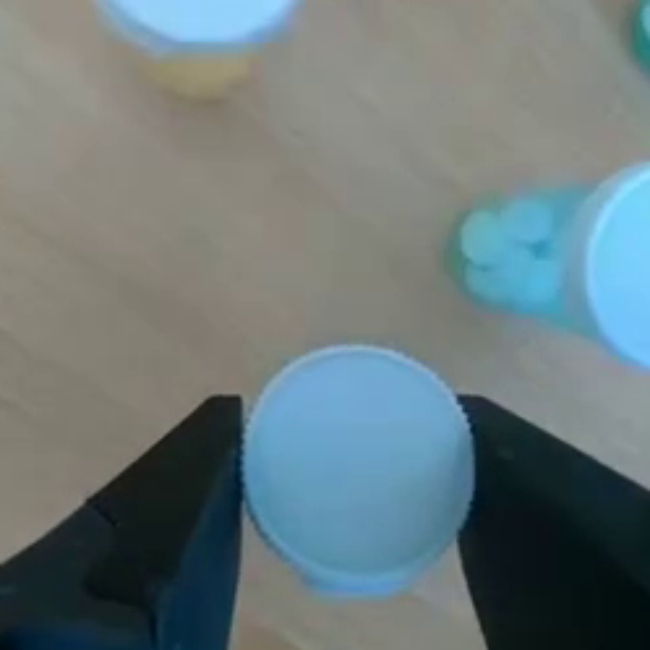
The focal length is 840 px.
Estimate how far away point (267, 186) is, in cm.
15.7
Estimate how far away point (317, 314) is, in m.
0.160
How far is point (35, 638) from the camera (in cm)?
3.5
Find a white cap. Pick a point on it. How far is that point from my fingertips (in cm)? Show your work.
Where the fingertips would meet: at (343, 441), depth ≈ 10.9 cm
White cap: at (358, 434), depth ≈ 9.7 cm
Ahead = object depth - fingertip depth = 9.7 - 10.9 = -1.2 cm
Right of the fingertips ≈ 0.1 cm
Down from the fingertips ≈ -0.3 cm
Total distance = sqrt(ahead^2 + right^2 + down^2) = sqrt((-1.2)^2 + 0.1^2 + (-0.3)^2) = 1.2 cm
